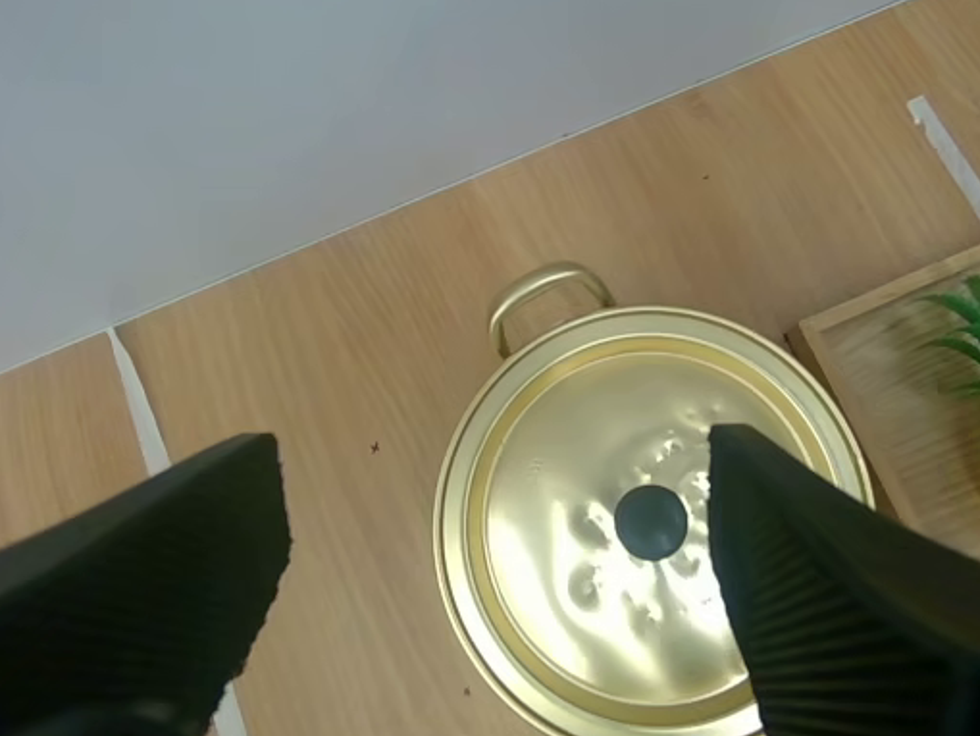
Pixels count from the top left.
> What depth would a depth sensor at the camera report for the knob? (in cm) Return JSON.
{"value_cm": 28}
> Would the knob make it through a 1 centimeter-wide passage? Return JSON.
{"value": false}
